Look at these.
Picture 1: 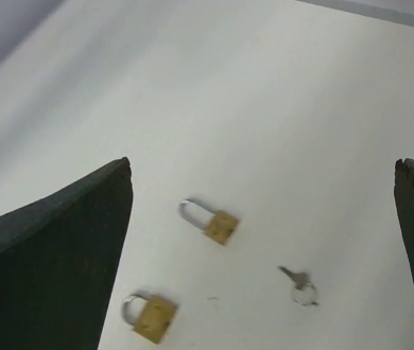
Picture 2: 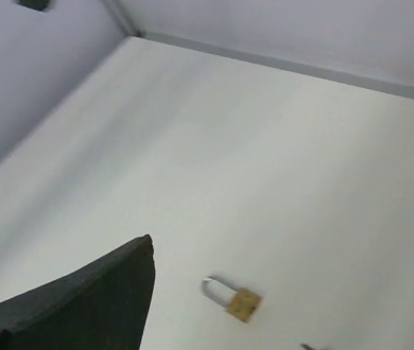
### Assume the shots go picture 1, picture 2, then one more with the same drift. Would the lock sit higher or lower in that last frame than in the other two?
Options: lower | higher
lower

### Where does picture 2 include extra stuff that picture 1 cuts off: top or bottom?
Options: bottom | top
top

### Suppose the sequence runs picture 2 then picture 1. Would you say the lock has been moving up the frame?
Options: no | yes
yes

